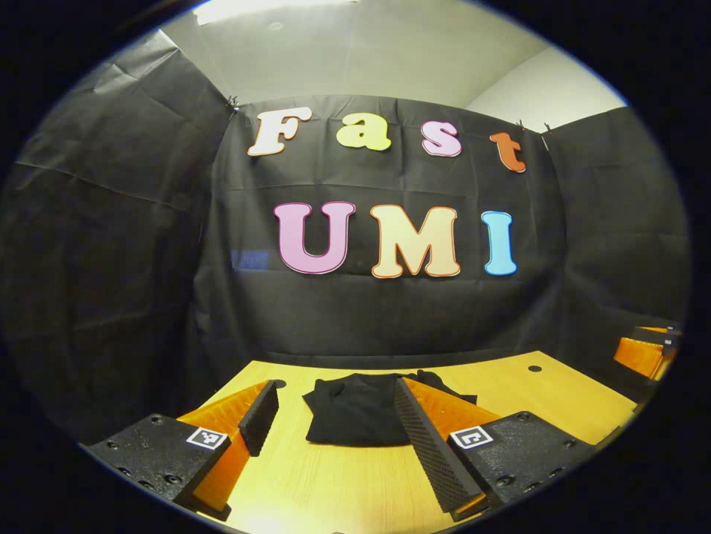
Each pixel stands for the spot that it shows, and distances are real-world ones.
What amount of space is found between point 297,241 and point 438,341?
65.9 cm

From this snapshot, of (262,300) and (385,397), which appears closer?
(385,397)

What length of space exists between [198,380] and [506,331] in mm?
1214

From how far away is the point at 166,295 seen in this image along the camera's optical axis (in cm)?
56.0

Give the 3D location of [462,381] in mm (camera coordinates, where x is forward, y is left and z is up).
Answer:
(541, -309, -363)

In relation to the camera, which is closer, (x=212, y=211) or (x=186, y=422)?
(x=186, y=422)

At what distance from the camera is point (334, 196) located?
0.837 m

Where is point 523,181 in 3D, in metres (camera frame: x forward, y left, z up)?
(0.801, -0.781, 0.442)

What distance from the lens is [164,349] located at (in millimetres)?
496

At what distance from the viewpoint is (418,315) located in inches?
30.79

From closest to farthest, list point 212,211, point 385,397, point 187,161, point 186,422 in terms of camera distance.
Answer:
point 186,422 → point 385,397 → point 187,161 → point 212,211

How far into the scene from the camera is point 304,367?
641 mm

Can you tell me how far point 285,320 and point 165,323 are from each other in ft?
1.410

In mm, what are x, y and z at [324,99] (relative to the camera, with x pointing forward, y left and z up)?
(881, 133, 955)

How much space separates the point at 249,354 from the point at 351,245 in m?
0.622

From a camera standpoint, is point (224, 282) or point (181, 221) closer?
point (181, 221)

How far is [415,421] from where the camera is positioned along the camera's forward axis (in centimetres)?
9.1

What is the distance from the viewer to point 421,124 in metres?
0.853

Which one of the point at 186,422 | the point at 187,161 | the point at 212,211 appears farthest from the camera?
the point at 212,211

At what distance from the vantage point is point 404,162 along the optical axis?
840 mm

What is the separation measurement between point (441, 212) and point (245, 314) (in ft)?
2.813

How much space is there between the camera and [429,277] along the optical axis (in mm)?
792

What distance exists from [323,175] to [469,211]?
1.940 ft
